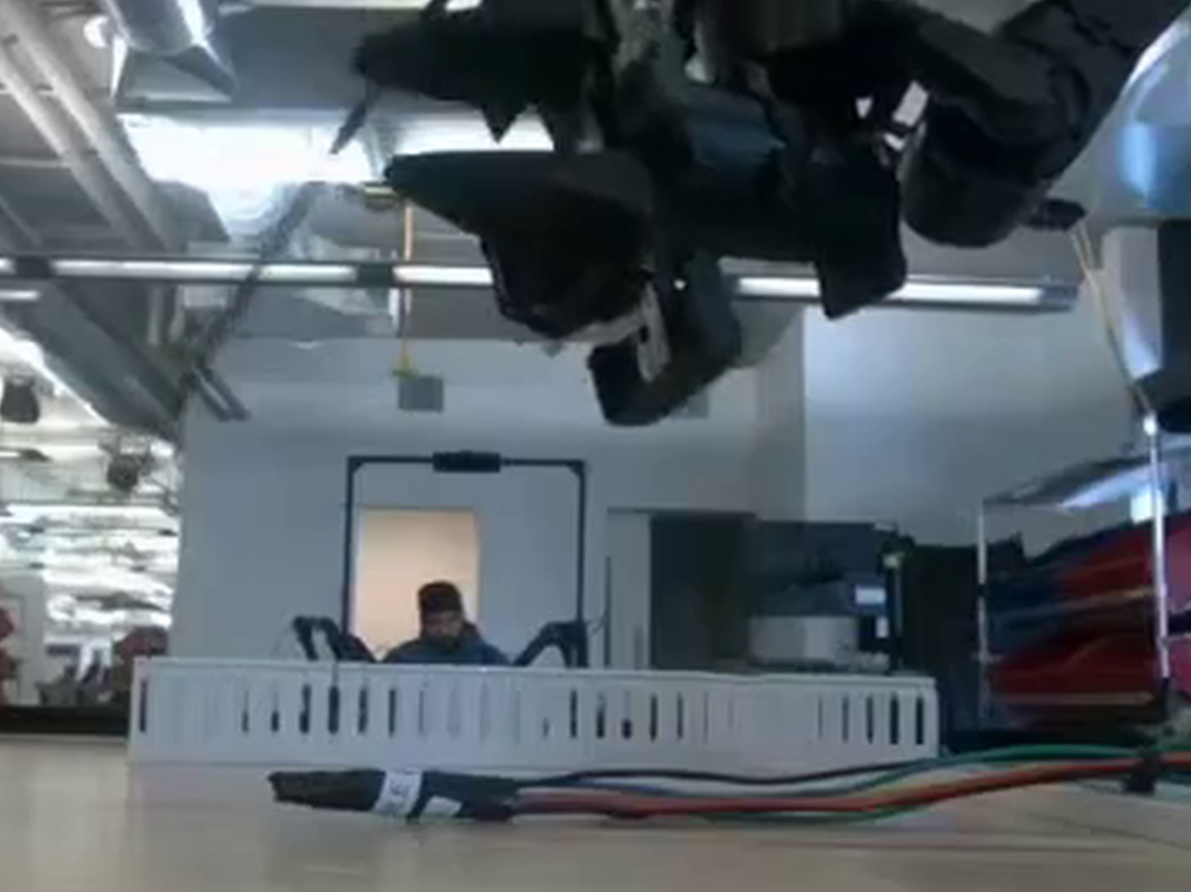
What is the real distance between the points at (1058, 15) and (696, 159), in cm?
15.8
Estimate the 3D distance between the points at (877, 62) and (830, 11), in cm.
2.6
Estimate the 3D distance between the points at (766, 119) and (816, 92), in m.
0.07
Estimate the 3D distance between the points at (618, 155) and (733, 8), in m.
0.13
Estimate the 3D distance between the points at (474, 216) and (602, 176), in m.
0.04
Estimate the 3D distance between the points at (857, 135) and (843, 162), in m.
0.02
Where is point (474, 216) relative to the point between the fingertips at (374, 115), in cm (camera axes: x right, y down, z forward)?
3.0, 2.7, 0.9
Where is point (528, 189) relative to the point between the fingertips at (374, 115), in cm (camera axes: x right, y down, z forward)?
4.6, 2.3, -0.3
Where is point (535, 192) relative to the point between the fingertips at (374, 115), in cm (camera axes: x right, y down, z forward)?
4.8, 2.4, -0.2
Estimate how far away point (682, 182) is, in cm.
35.8
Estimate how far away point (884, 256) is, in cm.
41.4
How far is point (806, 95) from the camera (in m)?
0.42
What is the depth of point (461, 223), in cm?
34.1
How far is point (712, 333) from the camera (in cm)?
32.2
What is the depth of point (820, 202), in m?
0.39
